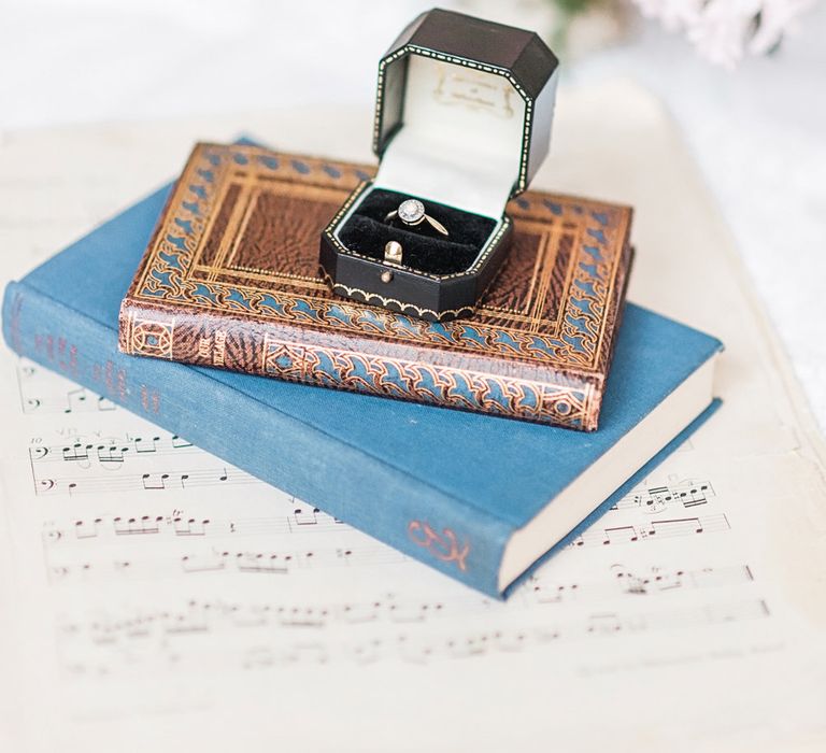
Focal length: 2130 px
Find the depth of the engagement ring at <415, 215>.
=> 70.3 cm.
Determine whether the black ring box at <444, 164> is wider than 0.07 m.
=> No.
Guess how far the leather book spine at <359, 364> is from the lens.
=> 68.6 cm.
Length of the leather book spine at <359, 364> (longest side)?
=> 15.6 cm.
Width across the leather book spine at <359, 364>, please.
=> 1.7 cm.
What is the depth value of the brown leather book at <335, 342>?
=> 68.5 cm.
